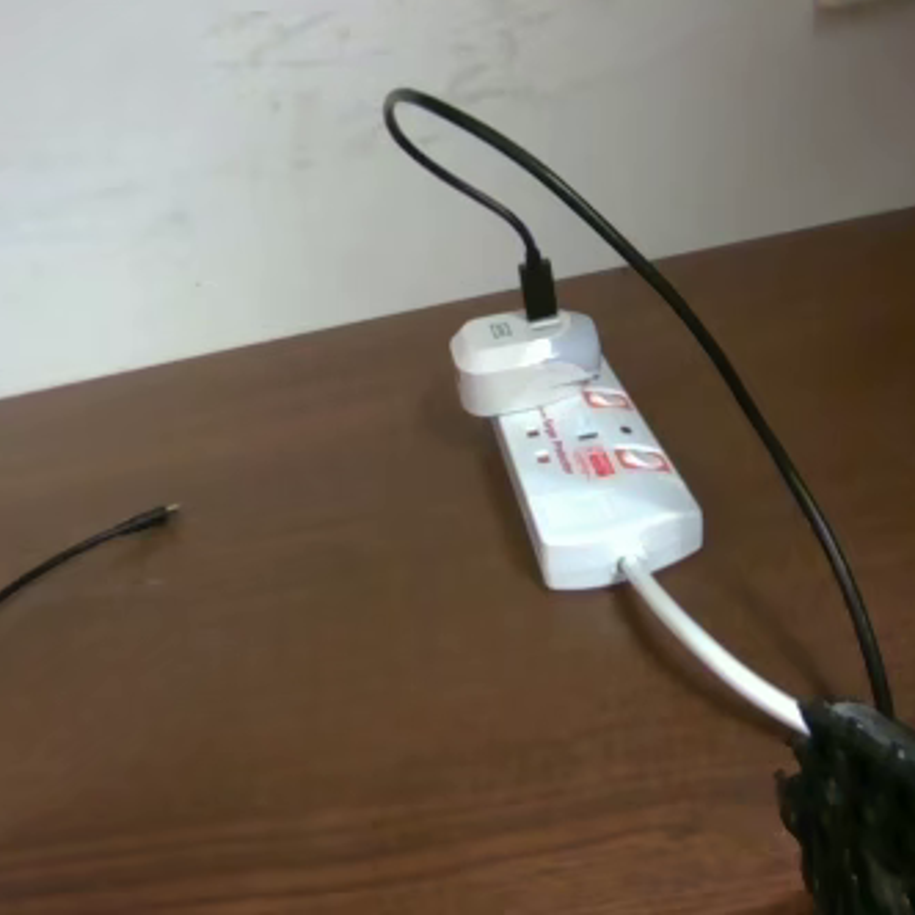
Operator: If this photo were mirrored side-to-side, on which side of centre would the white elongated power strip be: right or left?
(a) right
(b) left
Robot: b
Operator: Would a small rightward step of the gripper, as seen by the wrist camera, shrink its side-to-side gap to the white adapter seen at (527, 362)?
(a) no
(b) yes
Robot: b
